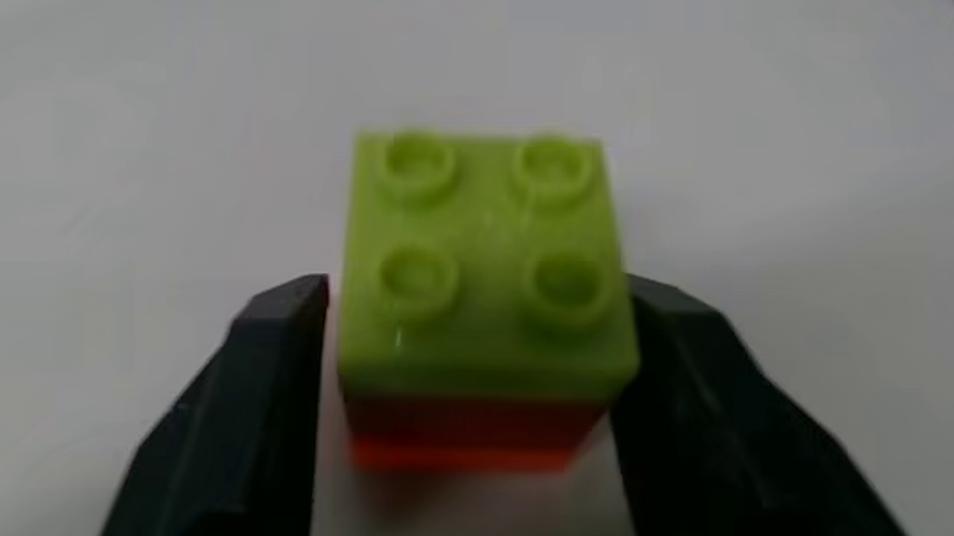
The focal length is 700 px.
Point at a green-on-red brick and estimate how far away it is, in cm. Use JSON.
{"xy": [481, 252], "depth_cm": 7.9}
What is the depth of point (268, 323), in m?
0.076
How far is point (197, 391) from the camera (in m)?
0.069
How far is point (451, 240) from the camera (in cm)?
8.0
